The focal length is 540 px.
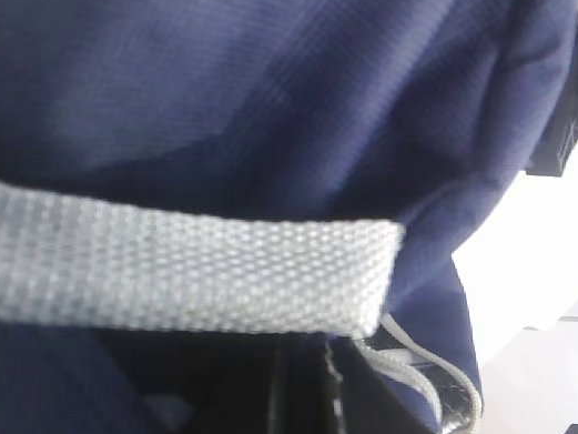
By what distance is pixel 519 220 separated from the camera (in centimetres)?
55.0

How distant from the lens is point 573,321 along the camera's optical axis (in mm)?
1270

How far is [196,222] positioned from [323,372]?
3.6 cm

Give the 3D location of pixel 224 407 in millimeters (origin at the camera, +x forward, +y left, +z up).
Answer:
(80, 9, -27)

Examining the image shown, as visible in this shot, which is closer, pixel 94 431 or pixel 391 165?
pixel 94 431

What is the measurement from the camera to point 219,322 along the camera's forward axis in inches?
3.99

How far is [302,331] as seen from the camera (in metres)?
0.105

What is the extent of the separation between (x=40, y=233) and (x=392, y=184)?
0.080 m

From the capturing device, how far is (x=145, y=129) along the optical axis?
104 millimetres

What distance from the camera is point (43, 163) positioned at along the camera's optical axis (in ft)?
0.319

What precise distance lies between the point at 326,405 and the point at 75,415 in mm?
43

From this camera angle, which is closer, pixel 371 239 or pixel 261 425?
pixel 261 425

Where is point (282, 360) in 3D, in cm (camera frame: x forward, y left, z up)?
(9.5, 0.1, -2.5)

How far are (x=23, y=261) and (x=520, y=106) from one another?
117 millimetres

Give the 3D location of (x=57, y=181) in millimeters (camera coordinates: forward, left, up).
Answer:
(99, 42, 6)

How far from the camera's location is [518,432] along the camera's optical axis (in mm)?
1513

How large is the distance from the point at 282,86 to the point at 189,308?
0.051 meters

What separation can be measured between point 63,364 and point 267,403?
1.47 inches

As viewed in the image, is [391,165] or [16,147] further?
[391,165]

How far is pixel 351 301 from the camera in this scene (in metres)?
0.108

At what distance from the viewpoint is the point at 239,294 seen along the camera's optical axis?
101 mm
